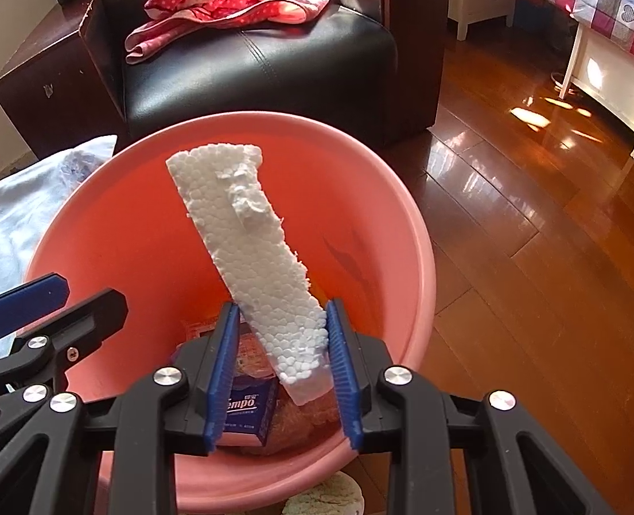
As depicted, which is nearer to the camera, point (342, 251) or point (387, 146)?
point (342, 251)

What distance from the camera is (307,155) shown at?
21.6 cm

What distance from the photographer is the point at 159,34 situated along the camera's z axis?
2.009 feet

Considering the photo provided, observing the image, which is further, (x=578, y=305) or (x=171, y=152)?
(x=578, y=305)

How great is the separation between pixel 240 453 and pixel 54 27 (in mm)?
761

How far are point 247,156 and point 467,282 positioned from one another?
67.1 centimetres

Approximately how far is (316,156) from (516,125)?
1012 millimetres

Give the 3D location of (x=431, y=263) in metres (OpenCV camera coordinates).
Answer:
(0.049, 0.003, 0.146)

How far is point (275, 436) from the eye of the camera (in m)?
0.26

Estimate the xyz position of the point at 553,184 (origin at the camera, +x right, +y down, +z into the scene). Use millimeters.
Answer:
(656, -178, 800)

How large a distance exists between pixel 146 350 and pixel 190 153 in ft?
0.66

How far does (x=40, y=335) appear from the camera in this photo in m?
0.09

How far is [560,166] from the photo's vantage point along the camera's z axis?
0.83 metres

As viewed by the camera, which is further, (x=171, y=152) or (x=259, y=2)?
(x=259, y=2)

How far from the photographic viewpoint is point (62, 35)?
0.36 m

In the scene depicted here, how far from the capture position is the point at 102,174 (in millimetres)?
201

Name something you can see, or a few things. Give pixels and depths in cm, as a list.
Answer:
- white foam strip [246,242]: 12.2 cm
- pink bin [401,207]: 16.4 cm
- wooden floor [567,253]: 69.5 cm
- Tempo tissue pack [249,408]: 25.9 cm

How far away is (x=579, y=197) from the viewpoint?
2.524 feet
